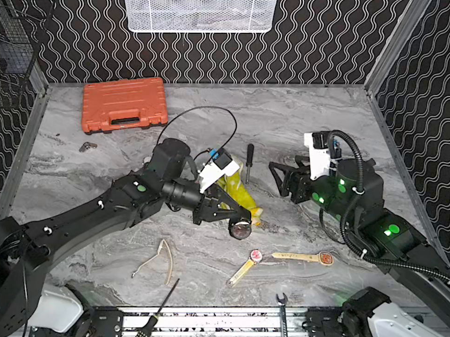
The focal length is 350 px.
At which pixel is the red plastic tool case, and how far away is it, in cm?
(140, 103), 112.7 cm
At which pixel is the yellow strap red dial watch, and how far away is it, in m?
(256, 256), 0.857 m
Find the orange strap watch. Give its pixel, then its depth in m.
(328, 259), 0.845 m
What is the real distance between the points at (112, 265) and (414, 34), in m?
1.091
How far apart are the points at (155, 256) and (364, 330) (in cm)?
46.1
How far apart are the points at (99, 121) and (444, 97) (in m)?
0.958
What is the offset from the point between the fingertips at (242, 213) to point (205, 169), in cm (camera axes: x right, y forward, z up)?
-7.7, -3.4, 9.6
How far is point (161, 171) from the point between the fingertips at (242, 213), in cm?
20.7
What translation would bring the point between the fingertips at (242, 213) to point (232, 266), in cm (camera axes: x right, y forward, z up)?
-0.2, 13.1, -16.4
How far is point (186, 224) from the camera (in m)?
0.914
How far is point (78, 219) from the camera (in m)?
0.514
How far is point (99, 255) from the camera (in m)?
0.866
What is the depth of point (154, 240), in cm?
88.4
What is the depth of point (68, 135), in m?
1.095
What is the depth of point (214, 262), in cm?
85.8
